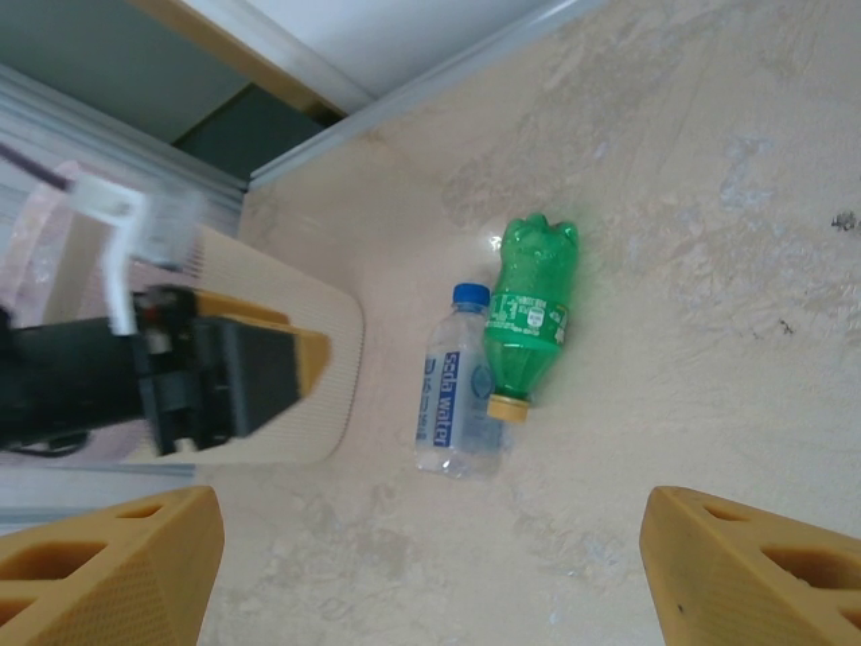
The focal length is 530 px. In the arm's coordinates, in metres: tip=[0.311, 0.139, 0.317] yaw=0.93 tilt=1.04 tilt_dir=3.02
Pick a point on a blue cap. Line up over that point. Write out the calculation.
Blue cap: at (471, 295)
Going straight down, the gripper lands at: (769, 524)
Gap right in the picture ≈ -0.178 m
Gap up in the picture ≈ 0.184 m
Picture right, in the arm's axes = (cos(yaw), sin(yaw)) = (cos(0.93), sin(0.93)) = (0.598, 0.802)
Picture up, in the arm's axes = (-sin(yaw), cos(yaw)) = (-0.802, 0.598)
Move = gap right × picture right + gap up × picture up = -0.178 × (0.598, 0.802) + 0.184 × (-0.802, 0.598) = (-0.254, -0.033) m
Goal = tip + move = (0.311, 0.139) + (-0.254, -0.033) = (0.057, 0.106) m
Length of the move = √((-0.254)² + (-0.033)²) = 0.256 m
Lined up already (within 0.02 m)? 0.256 ≥ 0.02, so no
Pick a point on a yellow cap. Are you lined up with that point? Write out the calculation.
Yellow cap: at (507, 408)
Going straight down, the gripper lands at: (769, 524)
Gap right in the picture ≈ -0.149 m
Gap up in the picture ≈ 0.082 m
Picture right, in the arm's axes = (cos(yaw), sin(yaw)) = (cos(0.93), sin(0.93)) = (0.598, 0.802)
Picture up, in the arm's axes = (-sin(yaw), cos(yaw)) = (-0.802, 0.598)
Move = gap right × picture right + gap up × picture up = -0.149 × (0.598, 0.802) + 0.082 × (-0.802, 0.598) = (-0.155, -0.070) m
Goal = tip + move = (0.311, 0.139) + (-0.155, -0.070) = (0.156, 0.069) m
Length of the move = √((-0.155)² + (-0.070)²) = 0.170 m
Lined up (within 0.02 m)? 0.170 ≥ 0.02, so no
